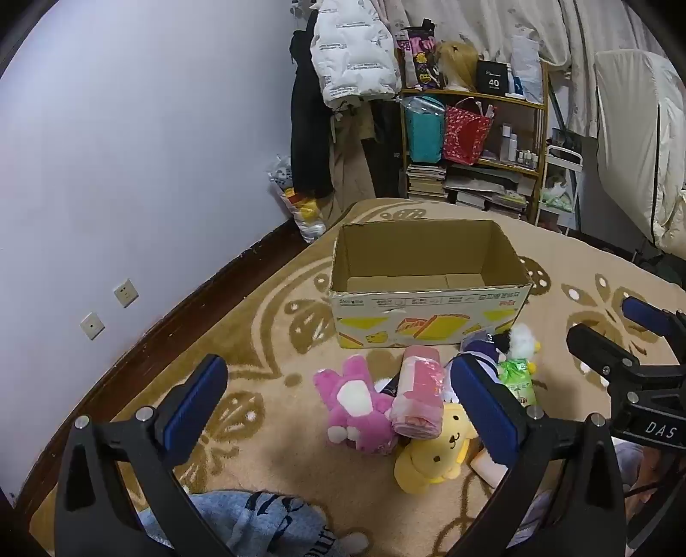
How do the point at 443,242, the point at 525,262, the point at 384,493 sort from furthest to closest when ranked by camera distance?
the point at 525,262 > the point at 443,242 > the point at 384,493

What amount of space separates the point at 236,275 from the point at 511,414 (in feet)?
4.315

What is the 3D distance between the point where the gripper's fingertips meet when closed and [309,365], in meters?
0.223

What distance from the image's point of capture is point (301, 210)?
129.3 cm

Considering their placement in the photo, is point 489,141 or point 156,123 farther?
point 489,141

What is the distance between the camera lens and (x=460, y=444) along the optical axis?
205mm

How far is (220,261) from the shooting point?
3.848 ft

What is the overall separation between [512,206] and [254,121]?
1307 millimetres

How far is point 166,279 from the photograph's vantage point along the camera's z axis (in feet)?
3.099

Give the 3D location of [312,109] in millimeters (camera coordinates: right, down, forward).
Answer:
(-118, -740, 973)

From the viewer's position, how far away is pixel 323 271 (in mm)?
502

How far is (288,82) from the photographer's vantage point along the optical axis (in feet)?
3.564

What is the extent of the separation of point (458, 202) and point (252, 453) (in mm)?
1307

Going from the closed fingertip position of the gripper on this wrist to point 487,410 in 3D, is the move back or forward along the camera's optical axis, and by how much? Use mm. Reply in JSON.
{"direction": "back", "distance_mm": 59}

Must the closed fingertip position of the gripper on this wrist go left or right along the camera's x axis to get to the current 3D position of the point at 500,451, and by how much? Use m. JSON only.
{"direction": "right", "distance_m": 0.051}

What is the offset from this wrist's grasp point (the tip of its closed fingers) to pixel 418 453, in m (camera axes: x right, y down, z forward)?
(0.075, 0.130, 0.074)

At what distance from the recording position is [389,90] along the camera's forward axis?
794mm

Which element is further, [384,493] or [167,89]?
[167,89]

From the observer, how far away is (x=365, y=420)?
22.8cm

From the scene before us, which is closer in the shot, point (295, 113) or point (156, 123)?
point (156, 123)

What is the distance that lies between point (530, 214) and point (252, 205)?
1.390 meters

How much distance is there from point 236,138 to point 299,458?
1211 mm

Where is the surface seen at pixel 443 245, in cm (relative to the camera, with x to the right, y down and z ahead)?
(16.3, -5.4, 39.0)

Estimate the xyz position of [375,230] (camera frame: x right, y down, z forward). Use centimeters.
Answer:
(5.3, -7.2, 38.4)

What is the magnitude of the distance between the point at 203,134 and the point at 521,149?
4.865 ft

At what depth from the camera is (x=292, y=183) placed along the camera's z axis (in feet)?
3.913

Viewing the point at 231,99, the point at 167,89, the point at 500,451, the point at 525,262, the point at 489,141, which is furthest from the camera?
the point at 489,141
